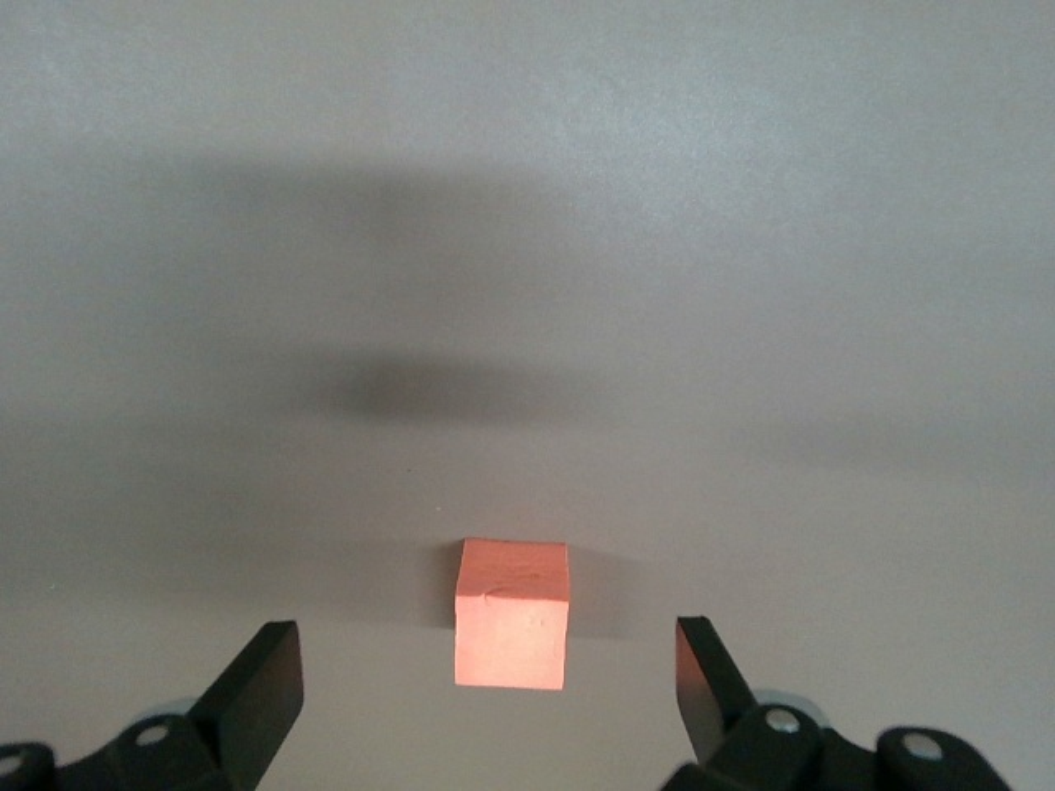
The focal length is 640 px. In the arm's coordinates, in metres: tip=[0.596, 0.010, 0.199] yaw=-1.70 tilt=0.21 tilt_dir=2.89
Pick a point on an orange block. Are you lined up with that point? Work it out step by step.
Orange block: at (513, 615)
Where the gripper would land: (517, 386)
Offset right in the picture ≈ -0.002 m
Offset up in the picture ≈ -0.111 m
Picture right, in the arm's axes = (cos(yaw), sin(yaw)) = (cos(-1.70), sin(-1.70)) = (-0.129, -0.992)
Picture up, in the arm's axes = (-sin(yaw), cos(yaw)) = (0.992, -0.129)
Move = offset right · picture right + offset up · picture up = -0.002 · (-0.129, -0.992) + (-0.111) · (0.992, -0.129) = (-0.110, 0.016) m
Target = tip + move = (0.596, 0.010) + (-0.110, 0.016) = (0.486, 0.026) m
Distance to move = √((-0.110)² + 0.016²) = 0.111 m
Lined up (within 0.02 m)? 0.111 ≥ 0.02, so no
